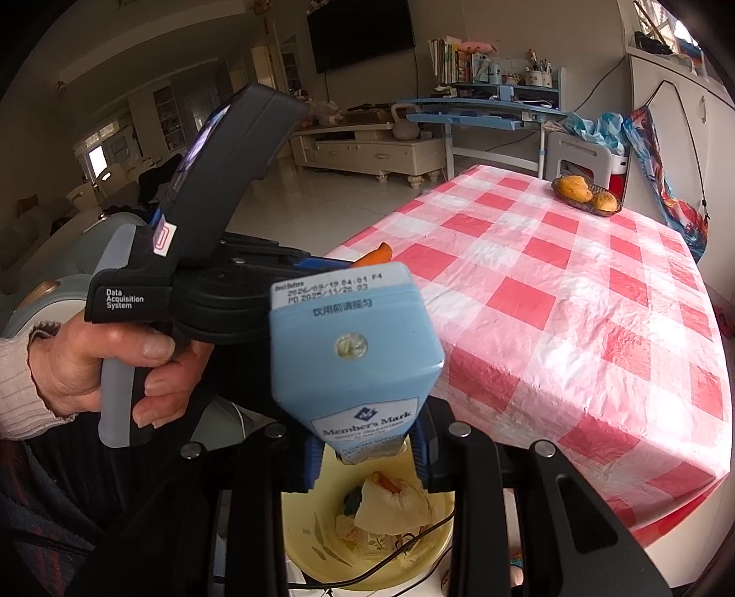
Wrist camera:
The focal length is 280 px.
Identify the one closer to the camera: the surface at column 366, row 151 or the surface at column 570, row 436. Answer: the surface at column 570, row 436
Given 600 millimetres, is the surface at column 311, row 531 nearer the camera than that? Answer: yes
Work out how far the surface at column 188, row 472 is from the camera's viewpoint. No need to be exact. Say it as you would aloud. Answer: fifty-four millimetres
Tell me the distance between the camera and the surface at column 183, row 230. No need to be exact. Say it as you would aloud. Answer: eighty millimetres
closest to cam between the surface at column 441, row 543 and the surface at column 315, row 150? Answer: the surface at column 441, row 543
